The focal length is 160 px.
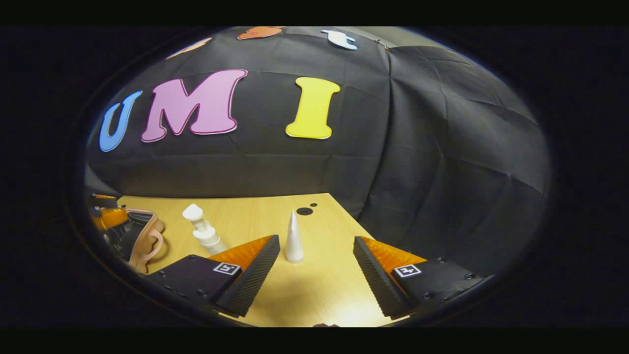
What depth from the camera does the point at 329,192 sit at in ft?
2.204

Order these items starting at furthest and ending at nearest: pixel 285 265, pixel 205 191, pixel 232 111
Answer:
pixel 205 191 > pixel 232 111 > pixel 285 265

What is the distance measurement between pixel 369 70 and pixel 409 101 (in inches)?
9.95

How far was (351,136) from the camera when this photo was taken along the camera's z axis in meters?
0.595

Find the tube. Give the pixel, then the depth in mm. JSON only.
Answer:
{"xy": [294, 237], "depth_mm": 260}

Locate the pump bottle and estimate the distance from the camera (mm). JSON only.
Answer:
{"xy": [204, 233], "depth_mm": 205}

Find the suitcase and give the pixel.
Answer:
[142, 241]

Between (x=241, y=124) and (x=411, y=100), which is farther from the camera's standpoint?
(x=411, y=100)

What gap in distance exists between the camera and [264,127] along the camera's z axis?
44.3 cm

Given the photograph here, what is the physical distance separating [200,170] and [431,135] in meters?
0.916

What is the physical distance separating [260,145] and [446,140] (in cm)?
73.7

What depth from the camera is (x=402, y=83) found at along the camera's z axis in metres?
0.565

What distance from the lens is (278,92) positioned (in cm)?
41.3

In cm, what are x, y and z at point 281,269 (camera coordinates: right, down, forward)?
(-6.8, 20.3, 26.7)

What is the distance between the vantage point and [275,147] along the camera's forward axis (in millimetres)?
489

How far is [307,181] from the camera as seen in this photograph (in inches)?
23.75

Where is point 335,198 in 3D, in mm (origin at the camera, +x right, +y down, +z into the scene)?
(90, 92, 702)

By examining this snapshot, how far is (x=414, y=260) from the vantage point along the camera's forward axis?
0.279 ft

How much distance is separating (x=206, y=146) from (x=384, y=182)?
75.0 cm

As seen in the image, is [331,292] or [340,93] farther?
[340,93]
